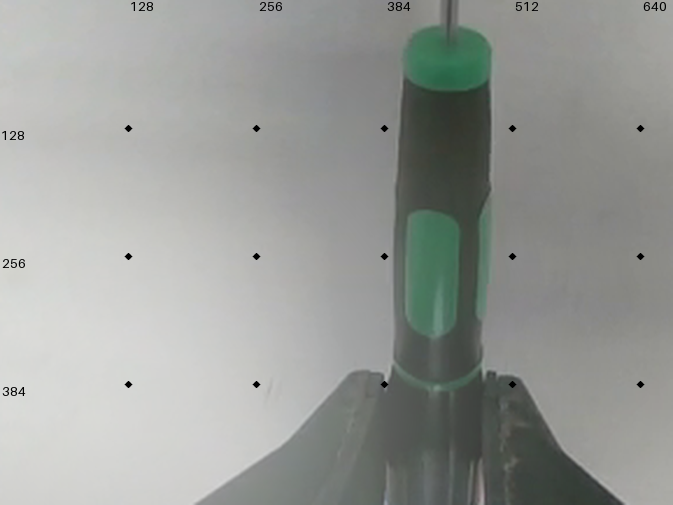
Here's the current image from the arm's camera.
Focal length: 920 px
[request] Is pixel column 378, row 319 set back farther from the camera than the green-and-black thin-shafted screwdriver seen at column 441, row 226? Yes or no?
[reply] Yes
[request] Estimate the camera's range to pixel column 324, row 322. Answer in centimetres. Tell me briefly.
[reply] Pixel column 324, row 322 is at a depth of 16 cm.
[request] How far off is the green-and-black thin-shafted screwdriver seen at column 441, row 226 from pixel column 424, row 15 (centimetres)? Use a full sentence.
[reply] A string stretched from pixel column 424, row 15 to the green-and-black thin-shafted screwdriver seen at column 441, row 226 would measure 3 cm.
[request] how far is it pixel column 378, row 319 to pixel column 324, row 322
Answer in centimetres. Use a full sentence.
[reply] The real-world distance between pixel column 378, row 319 and pixel column 324, row 322 is approximately 1 cm.
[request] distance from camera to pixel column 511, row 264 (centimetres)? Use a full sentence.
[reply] Measured from the camera, pixel column 511, row 264 is 15 cm away.
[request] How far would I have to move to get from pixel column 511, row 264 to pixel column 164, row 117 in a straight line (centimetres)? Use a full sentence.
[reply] The 3D distance between pixel column 511, row 264 and pixel column 164, row 117 comes to 6 cm.
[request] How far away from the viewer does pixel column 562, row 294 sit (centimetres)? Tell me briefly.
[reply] Pixel column 562, row 294 sits 15 cm from the camera.
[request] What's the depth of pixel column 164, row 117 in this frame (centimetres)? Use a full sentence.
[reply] The camera's distance to pixel column 164, row 117 comes out to 14 cm.
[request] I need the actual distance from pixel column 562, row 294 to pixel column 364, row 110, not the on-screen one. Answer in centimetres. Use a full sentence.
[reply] The actual distance between pixel column 562, row 294 and pixel column 364, row 110 is close to 5 cm.
